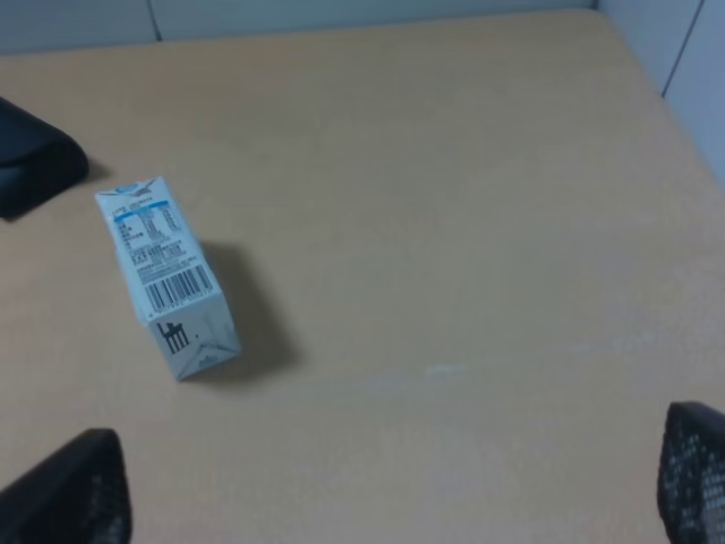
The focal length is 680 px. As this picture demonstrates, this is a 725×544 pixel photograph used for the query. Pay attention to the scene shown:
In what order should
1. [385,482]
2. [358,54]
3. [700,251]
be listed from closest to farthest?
[385,482] < [700,251] < [358,54]

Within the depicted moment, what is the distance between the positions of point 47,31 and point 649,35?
1.792 ft

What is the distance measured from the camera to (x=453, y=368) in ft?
1.358

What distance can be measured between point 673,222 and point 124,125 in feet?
1.444

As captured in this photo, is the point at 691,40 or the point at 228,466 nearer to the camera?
the point at 228,466

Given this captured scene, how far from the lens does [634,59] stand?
631 mm

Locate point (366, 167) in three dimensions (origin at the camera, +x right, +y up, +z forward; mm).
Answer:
(5, 86, 539)

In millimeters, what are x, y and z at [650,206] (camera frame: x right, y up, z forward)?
(213, 51, 503)

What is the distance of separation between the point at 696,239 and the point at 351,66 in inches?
13.07

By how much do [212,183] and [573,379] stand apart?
30.1 cm

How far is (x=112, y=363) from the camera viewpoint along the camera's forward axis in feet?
1.383

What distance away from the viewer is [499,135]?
56.2 centimetres

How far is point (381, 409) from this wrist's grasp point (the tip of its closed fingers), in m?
0.281

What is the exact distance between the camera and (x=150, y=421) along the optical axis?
0.395m

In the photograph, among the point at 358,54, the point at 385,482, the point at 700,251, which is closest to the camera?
the point at 385,482

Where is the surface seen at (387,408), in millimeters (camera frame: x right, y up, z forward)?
(16, -77, 397)

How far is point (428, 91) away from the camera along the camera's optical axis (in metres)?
0.605

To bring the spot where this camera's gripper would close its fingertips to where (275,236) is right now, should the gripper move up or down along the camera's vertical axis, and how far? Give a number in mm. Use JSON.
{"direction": "up", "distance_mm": 60}

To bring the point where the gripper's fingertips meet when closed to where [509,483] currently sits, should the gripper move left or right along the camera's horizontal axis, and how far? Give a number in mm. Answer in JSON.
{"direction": "right", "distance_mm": 75}

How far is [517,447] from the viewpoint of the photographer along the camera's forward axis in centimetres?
38.0

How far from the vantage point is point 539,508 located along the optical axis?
35.7cm

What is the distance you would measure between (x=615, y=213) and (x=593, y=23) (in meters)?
0.270

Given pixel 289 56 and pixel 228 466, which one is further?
pixel 289 56

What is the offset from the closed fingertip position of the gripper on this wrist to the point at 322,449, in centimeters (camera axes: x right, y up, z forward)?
(-2.6, -6.6, 26.1)

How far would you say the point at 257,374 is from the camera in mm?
413

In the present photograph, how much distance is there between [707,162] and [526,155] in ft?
0.452

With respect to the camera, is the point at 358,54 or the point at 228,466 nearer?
the point at 228,466
